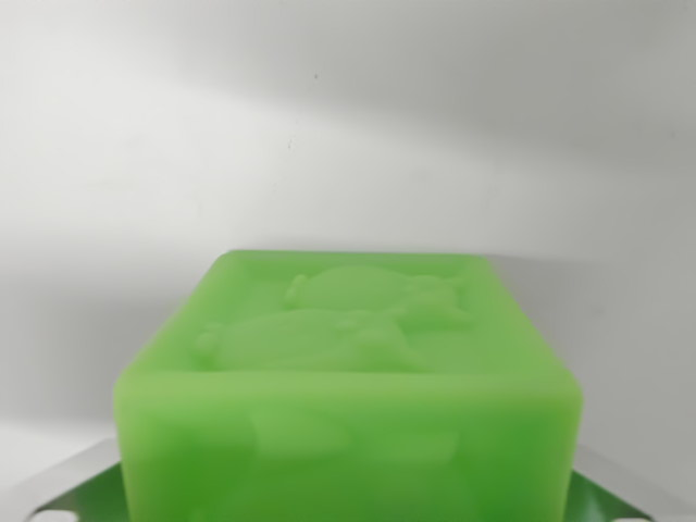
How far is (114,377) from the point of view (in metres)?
0.119

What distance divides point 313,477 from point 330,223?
0.054m

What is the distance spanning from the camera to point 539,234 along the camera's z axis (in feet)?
0.357

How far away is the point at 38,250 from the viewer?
11.1 cm

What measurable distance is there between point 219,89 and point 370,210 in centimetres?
3.6

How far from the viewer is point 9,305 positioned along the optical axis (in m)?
0.114

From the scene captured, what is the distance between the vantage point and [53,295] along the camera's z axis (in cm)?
11.4

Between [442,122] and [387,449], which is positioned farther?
[442,122]

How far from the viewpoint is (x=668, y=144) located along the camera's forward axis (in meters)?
0.103

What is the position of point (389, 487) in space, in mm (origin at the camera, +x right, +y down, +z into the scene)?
(4, 27, 68)

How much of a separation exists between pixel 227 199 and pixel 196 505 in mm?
58

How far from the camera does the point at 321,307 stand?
85 mm

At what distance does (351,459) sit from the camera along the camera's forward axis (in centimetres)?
6.6

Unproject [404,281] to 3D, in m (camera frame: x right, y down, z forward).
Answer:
(0.008, 0.003, 0.094)

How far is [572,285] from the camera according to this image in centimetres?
11.2

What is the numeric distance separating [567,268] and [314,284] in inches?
2.08

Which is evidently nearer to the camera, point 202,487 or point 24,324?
point 202,487

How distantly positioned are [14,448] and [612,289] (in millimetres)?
134

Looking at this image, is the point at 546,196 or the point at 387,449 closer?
the point at 387,449

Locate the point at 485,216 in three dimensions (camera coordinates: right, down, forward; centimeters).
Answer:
(2.5, -0.9, 10.8)

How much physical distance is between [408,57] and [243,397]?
68mm
